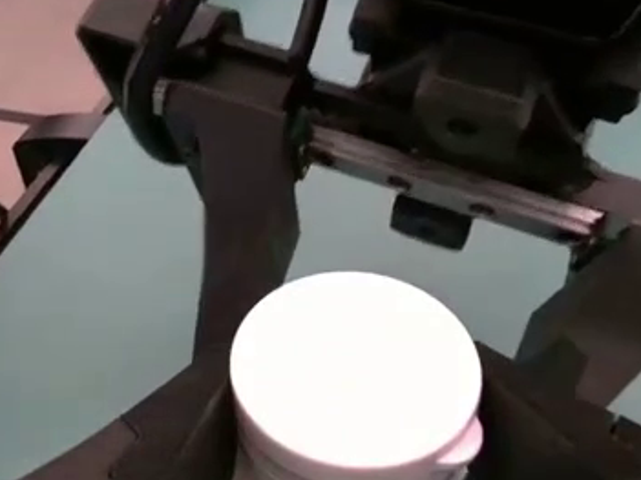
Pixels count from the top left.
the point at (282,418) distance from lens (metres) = 0.09
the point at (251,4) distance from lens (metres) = 0.43
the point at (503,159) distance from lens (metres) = 0.14
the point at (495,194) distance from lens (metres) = 0.15
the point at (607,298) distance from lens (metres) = 0.12
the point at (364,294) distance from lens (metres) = 0.11
